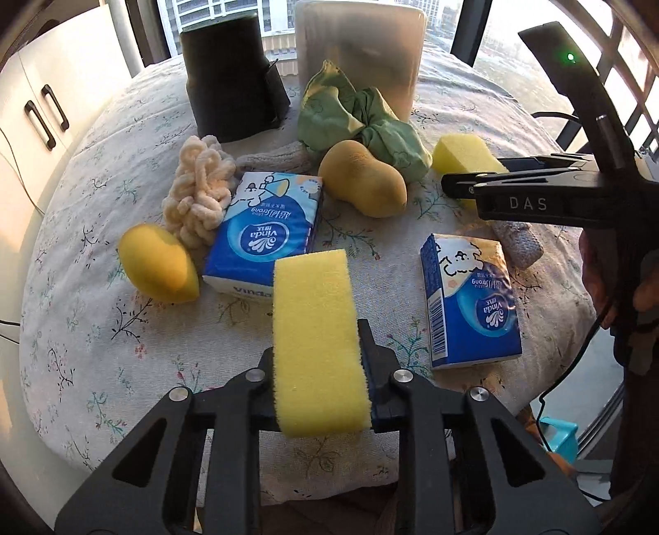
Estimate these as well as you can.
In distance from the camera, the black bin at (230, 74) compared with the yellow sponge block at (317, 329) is farther.
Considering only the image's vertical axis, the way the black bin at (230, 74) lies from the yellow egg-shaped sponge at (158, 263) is up.
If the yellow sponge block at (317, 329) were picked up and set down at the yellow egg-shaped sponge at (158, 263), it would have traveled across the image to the left.
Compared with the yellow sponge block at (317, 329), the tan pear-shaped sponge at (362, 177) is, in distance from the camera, farther.
